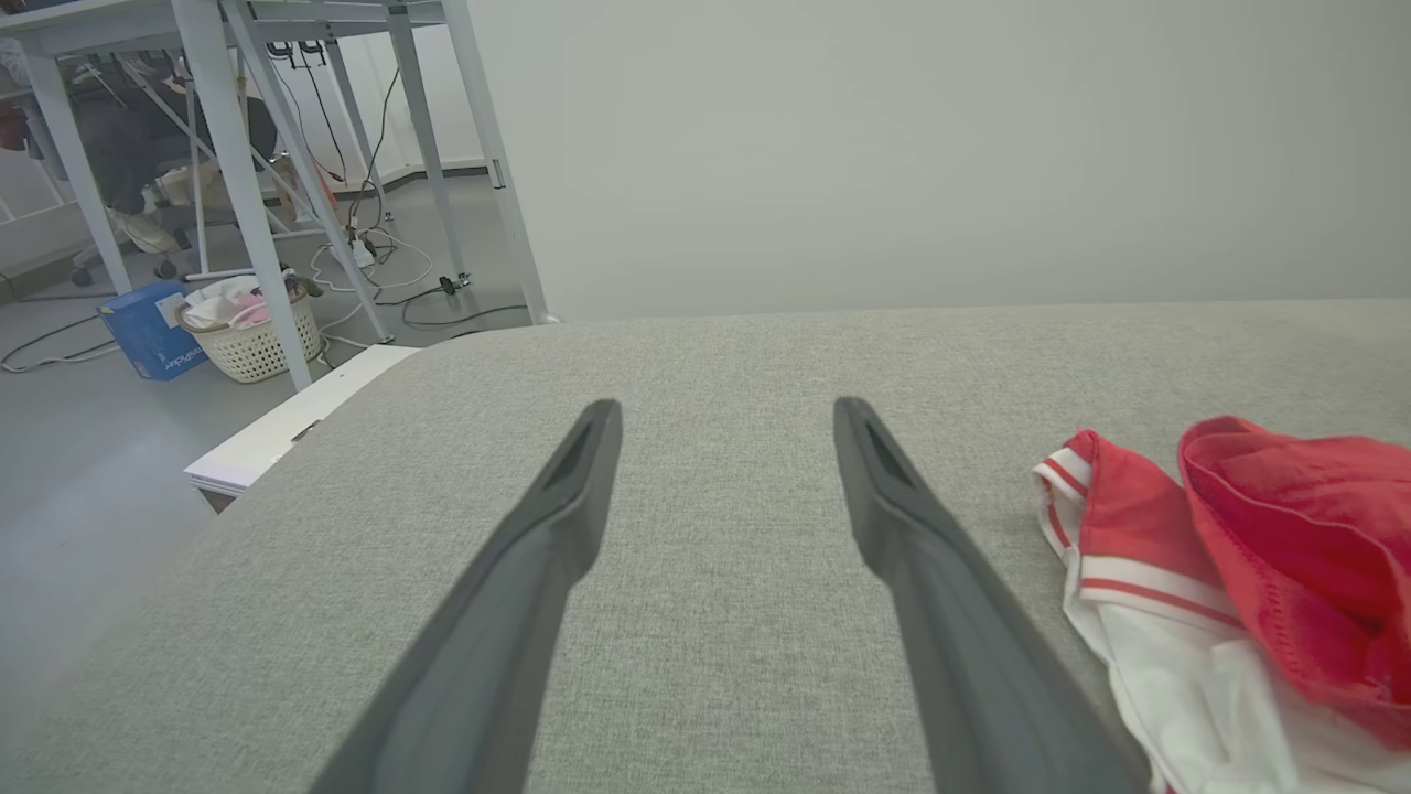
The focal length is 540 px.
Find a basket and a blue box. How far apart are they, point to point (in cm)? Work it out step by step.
Basket: pixel (243, 349), depth ≈ 113.9 cm
Blue box: pixel (159, 345), depth ≈ 122.2 cm
Offset across the image ≈ 29.2 cm
Depth offset = 122.2 − 113.9 = 8.3 cm
Total distance = √(offset across the image² + depth offset²) = √(29.2² + 8.3²) = 30.4 cm
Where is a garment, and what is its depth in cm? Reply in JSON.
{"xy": [1231, 735], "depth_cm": 15.2}
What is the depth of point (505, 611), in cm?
6.5
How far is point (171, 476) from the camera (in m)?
0.948
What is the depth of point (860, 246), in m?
0.629
